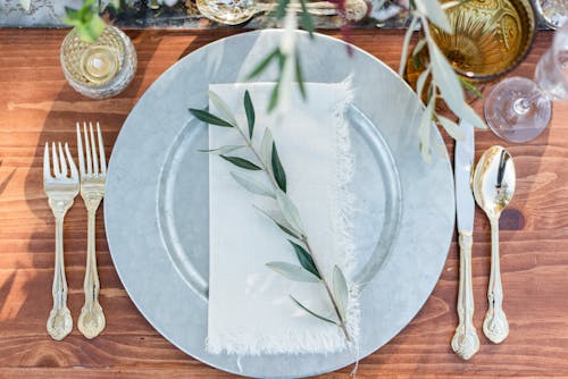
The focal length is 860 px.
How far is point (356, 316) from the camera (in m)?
0.789
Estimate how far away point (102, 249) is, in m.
0.817
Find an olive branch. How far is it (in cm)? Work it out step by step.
Location: (281, 200)
Opposite edges: (210, 91), (349, 340)
Apparent size = √((349 − 210)² + (340 − 91)²) = 285 px
Actual size ≈ 26.1 cm
Distance = focal length × actual size ÷ apparent size = 860 × 26.1 ÷ 285 = 78.8 cm
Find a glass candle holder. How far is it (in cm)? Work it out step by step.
Location: (99, 62)
Opposite edges: (61, 64), (136, 62)
Apparent size = √((136 − 61)² + (64 − 62)²) = 75 px
Actual size ≈ 7.1 cm
Distance = focal length × actual size ÷ apparent size = 860 × 7.1 ÷ 75 = 81.4 cm
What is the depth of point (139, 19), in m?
0.838
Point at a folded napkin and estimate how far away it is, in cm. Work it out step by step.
Location: (261, 242)
Opposite edges: (266, 353), (295, 92)
Apparent size = √((295 − 266)² + (353 − 92)²) = 263 px
Actual size ≈ 24.3 cm
Distance = focal length × actual size ÷ apparent size = 860 × 24.3 ÷ 263 = 79.5 cm
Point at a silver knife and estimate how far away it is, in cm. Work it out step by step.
Location: (466, 241)
Opposite edges: (464, 120), (466, 359)
Apparent size = √((466 − 464)² + (359 − 120)²) = 239 px
Actual size ≈ 22.4 cm
Distance = focal length × actual size ÷ apparent size = 860 × 22.4 ÷ 239 = 80.6 cm
